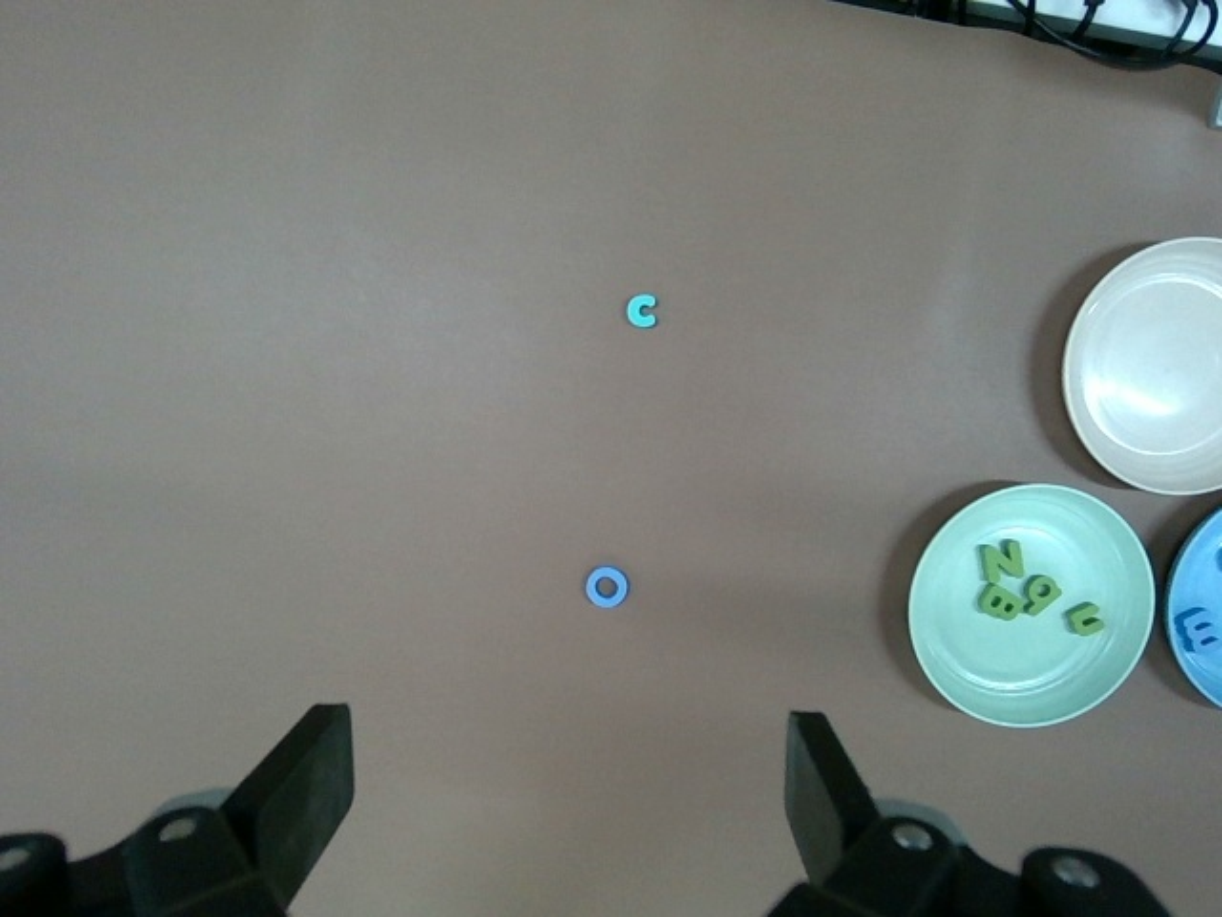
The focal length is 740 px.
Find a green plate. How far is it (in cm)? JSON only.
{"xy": [1024, 669], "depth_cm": 60.7}
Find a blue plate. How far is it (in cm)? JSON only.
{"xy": [1194, 593], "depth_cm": 59.9}
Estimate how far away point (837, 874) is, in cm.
9.5
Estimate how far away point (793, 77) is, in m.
0.57
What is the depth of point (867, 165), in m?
0.57
